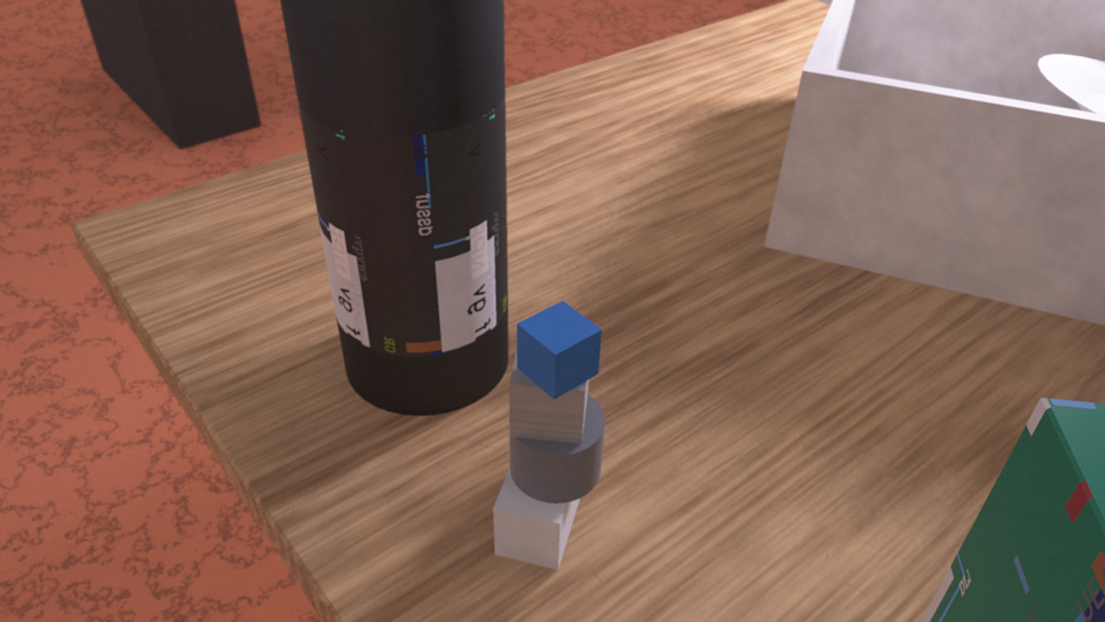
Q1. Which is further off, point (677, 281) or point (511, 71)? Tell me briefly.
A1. That's point (511, 71).

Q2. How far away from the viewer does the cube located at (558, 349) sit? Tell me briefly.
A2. 300 mm, roughly.

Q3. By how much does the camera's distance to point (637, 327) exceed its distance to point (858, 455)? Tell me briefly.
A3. Point (637, 327) is farther by 72 mm.

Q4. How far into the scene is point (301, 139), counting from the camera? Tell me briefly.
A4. 2106 mm from the camera.

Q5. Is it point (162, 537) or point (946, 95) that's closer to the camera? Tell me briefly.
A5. point (946, 95)

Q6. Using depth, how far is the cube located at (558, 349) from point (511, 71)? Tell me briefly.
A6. The distance is about 2274 mm.

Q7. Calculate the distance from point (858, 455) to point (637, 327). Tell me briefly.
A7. 138 mm

